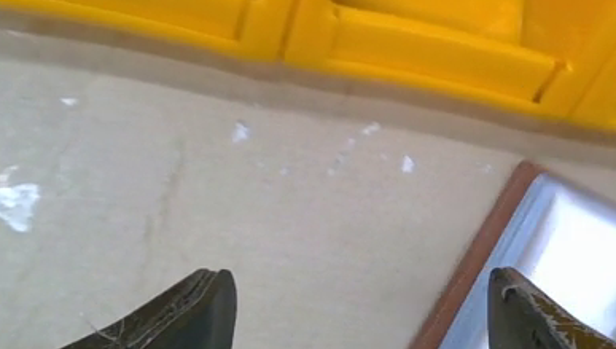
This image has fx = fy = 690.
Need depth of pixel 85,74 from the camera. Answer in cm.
26.8 centimetres.
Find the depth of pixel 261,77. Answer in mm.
281 millimetres.
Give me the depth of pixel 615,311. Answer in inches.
11.3 inches.
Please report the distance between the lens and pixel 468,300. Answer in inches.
11.4 inches.
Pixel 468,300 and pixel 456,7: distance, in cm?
12.8 centimetres.
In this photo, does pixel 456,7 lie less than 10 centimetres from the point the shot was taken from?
No.
